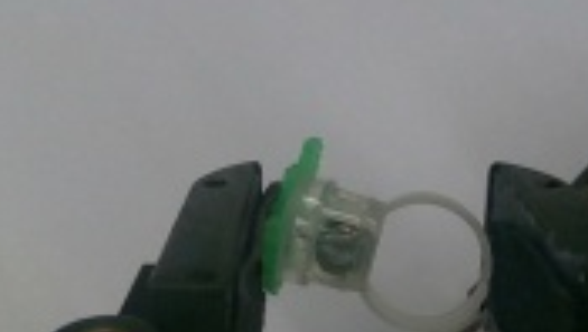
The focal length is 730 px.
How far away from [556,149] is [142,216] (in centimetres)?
13.7

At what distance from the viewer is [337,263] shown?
0.086 metres

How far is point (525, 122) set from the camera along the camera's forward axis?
0.812 feet

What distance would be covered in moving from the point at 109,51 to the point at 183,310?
18.7 cm

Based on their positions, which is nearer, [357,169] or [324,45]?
[357,169]

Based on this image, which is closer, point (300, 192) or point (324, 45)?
point (300, 192)

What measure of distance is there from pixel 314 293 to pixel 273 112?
63 mm

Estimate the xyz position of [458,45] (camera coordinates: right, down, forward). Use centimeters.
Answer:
(5.9, -4.3, 26.1)

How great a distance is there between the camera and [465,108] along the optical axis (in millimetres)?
247

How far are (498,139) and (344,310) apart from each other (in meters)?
0.082

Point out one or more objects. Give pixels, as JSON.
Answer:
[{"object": "small ring", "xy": [394, 256]}]

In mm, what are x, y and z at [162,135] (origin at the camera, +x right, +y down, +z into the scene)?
(-40, -9, 228)

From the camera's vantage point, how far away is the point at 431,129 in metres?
0.241

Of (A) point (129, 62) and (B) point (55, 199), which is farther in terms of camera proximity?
(A) point (129, 62)

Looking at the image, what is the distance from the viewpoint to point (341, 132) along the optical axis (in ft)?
0.777

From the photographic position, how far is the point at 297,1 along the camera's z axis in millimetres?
263

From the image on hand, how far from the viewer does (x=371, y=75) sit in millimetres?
250

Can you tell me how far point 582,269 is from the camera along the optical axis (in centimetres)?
7.1
